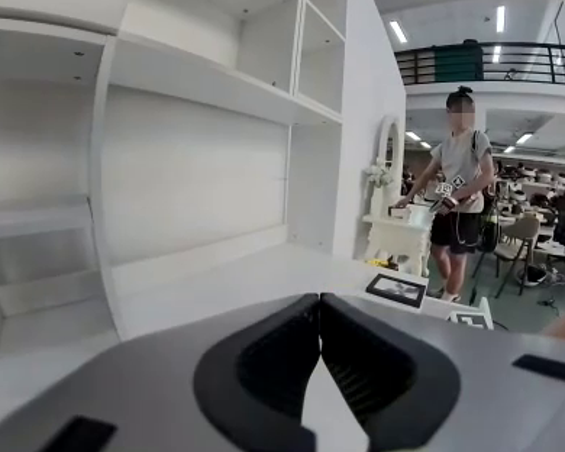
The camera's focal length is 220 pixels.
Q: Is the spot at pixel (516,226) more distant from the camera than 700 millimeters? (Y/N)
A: Y
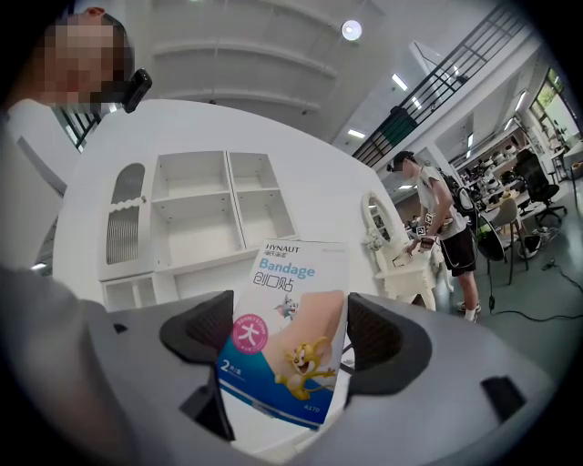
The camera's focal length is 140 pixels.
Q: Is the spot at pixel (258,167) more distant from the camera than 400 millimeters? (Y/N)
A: Y
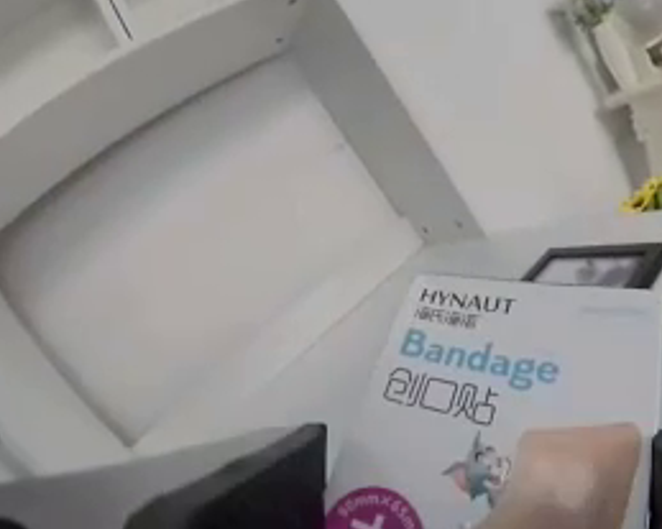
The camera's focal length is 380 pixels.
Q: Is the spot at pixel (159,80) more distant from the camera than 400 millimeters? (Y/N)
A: Y
